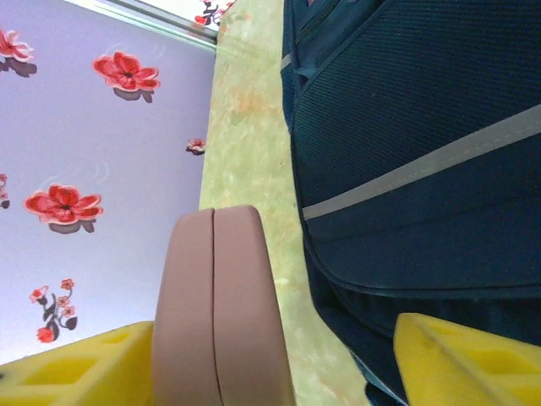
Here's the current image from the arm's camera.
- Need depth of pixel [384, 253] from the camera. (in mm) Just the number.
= 173
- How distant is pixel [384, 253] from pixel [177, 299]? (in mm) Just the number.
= 124
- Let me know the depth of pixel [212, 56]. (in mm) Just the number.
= 717
